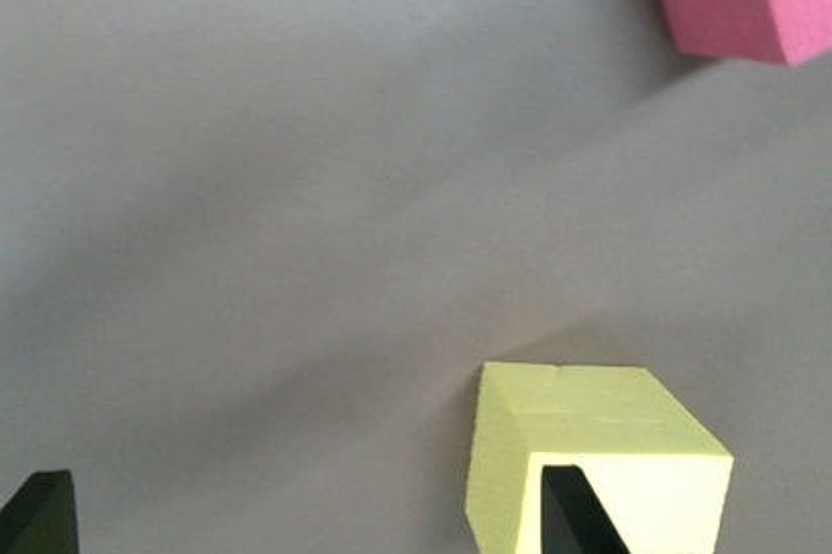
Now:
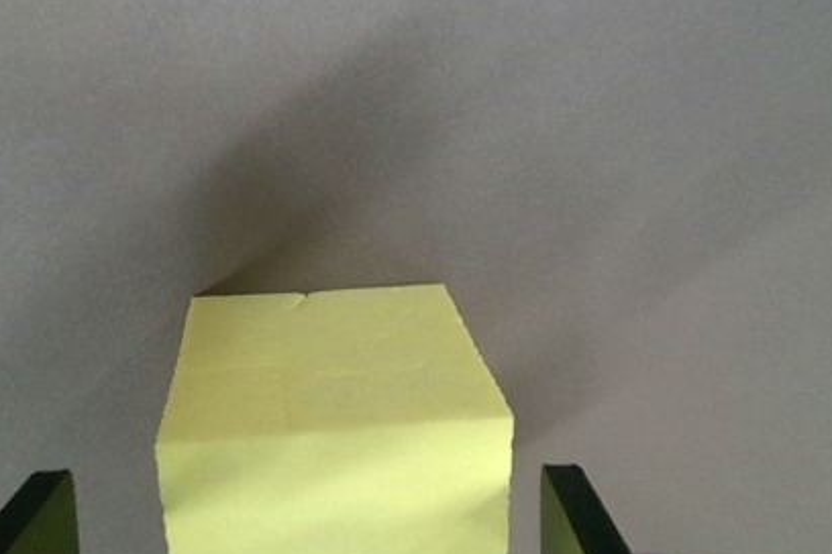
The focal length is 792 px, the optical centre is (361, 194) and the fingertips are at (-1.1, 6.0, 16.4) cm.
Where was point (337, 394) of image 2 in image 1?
[618, 433]
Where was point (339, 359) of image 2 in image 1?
[605, 412]
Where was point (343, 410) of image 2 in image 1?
[628, 443]
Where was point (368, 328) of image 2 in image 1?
[612, 394]
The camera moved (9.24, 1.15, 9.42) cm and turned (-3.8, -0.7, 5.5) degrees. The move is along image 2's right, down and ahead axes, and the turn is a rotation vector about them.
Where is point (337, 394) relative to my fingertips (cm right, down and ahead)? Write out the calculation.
In image 1: (618, 433)
Lens distortion: small
Without the rotation = (618, 433) rotated by (3.8, 0.7, -5.5) degrees = (643, 352)
Parallax in x = 643 - 337 = 306 px
Pixels from centre = 643 - 361 = 282 px
Depth = (focal length * move right - pixels from centre * move ahead) / parallax = (792 * 9.24 - 282 * 9.42) / 306 = (7318.08 - 2656.44) / 306 = 4661.64 / 306 = 15.2 cm
Right of the camera = (x - centre x) * depth / focal length = (337 - 361) * 15.2 / 792 = -0.5 cm
Down from the camera = (y - centre y) * depth / focal length = (394 - 194) * 15.2 / 792 = 3.8 cm
Offset = (right, down, depth) - fingertips = (-0.5, 3.8, 15.2) - (-1.1, 6.0, 16.4) = (0.6, -2.2, -1.2) cm
Between the fingers? no
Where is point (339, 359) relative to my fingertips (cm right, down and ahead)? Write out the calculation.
In image 1: (605, 412)
Lens distortion: small
Without the rotation = (605, 412) rotated by (3.8, 0.7, -5.5) degrees = (629, 333)
Parallax in x = 629 - 339 = 290 px
Pixels from centre = 629 - 361 = 268 px
Depth = (focal length * move right - pixels from centre * move ahead) / parallax = (792 * 9.24 - 268 * 9.42) / 290 = (7318.08 - 2524.56) / 290 = 4793.52 / 290 = 16.5 cm
Right of the camera = (x - centre x) * depth / focal length = (339 - 361) * 16.5 / 792 = -0.5 cm
Down from the camera = (y - centre y) * depth / focal length = (359 - 194) * 16.5 / 792 = 3.4 cm
Offset = (right, down, depth) - fingertips = (-0.5, 3.4, 16.5) - (-1.1, 6.0, 16.4) = (0.6, -2.6, 0.1) cm
Between the fingers? no
